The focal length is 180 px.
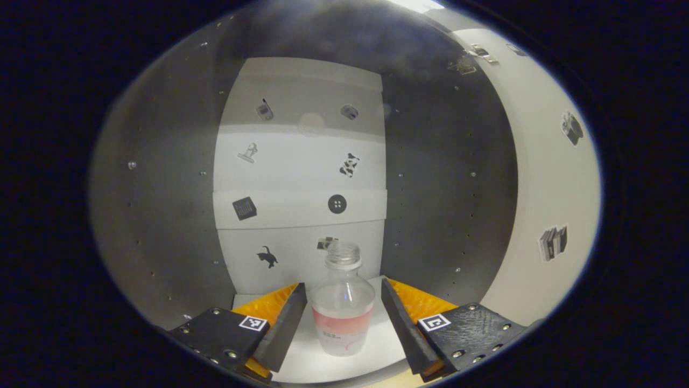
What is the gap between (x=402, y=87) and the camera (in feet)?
0.975

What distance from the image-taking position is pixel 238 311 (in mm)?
76

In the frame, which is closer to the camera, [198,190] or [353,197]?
[198,190]

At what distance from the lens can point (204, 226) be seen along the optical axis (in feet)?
0.678

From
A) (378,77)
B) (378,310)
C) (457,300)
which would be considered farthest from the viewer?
(378,77)

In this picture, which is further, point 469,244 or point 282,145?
point 282,145

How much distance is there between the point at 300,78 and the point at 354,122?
173 millimetres

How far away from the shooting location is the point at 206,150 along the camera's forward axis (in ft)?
0.680

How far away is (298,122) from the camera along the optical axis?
30.4cm

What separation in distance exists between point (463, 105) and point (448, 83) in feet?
0.202

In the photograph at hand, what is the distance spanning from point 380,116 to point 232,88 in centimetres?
35.6

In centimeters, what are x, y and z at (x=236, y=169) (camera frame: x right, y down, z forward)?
(-19.6, -5.7, 26.9)

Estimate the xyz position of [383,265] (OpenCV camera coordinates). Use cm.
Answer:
(10.2, 19.9, 39.8)

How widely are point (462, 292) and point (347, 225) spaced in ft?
0.891

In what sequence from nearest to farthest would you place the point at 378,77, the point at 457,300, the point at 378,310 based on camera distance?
the point at 457,300 → the point at 378,310 → the point at 378,77

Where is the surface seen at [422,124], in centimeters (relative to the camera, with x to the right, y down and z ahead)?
(14.7, -15.2, 26.9)

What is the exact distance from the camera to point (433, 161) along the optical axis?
0.854 feet

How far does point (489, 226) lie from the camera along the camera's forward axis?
16.4 cm

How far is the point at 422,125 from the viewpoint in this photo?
0.889 ft

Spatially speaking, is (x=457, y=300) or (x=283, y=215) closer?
(x=457, y=300)

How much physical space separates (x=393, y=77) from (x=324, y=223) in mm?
426

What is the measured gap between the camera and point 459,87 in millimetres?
172

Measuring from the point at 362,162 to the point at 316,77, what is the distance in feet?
0.833
